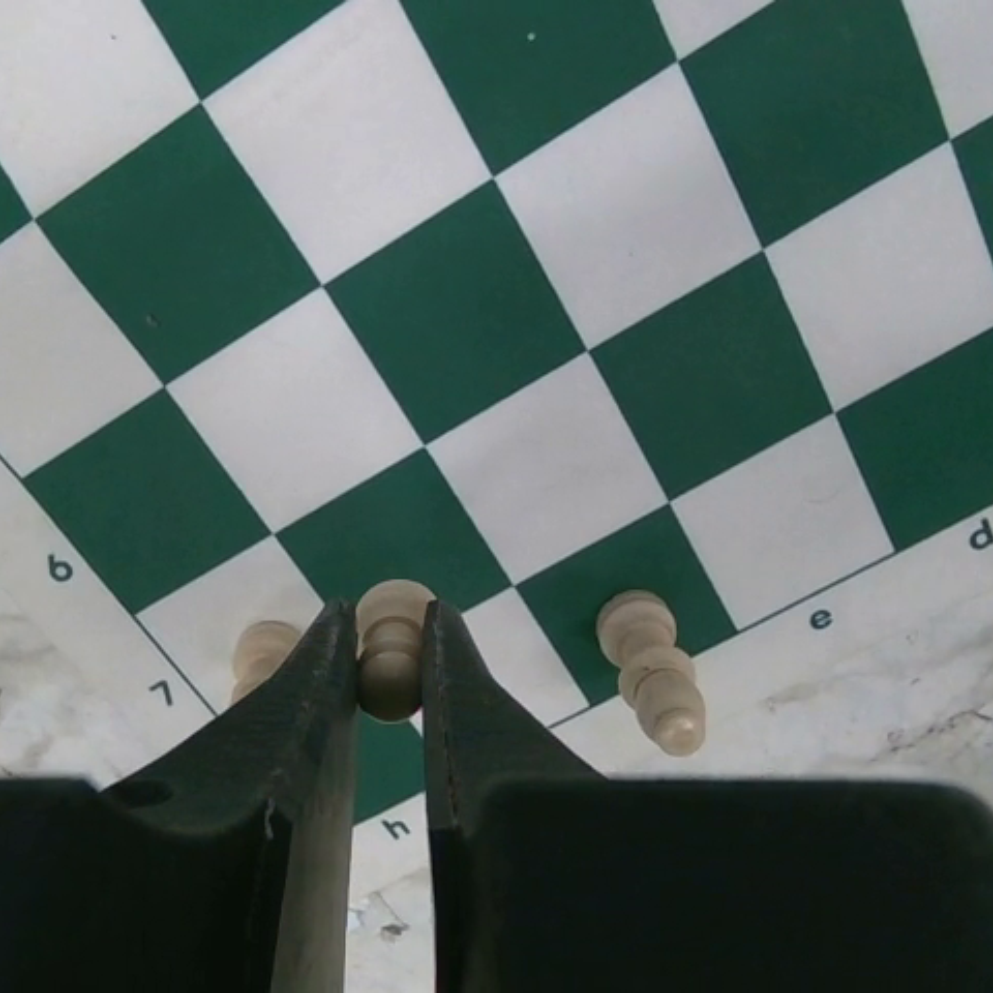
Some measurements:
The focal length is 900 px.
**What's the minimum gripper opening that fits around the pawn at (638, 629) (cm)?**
1.4 cm

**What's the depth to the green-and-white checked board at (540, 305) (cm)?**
17.0 cm

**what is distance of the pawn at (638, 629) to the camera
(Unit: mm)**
184 mm

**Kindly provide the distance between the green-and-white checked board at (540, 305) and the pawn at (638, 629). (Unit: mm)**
69 mm

